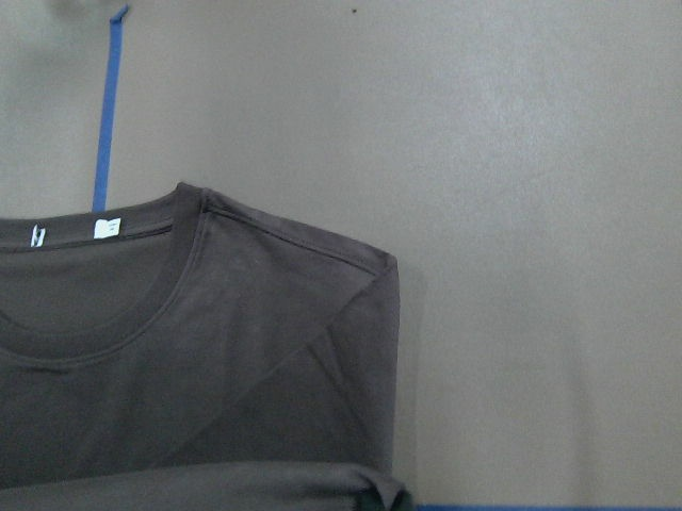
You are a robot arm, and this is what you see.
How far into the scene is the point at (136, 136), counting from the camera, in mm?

Somewhere near 338 mm.

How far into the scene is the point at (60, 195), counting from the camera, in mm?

Somewhere near 337 mm.

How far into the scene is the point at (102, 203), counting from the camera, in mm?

Somewhere near 329 mm.

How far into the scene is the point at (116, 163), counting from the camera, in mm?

Somewhere near 336 mm.

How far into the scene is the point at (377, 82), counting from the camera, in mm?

Somewhere near 321 mm.

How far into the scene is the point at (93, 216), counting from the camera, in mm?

Somewhere near 328 mm.

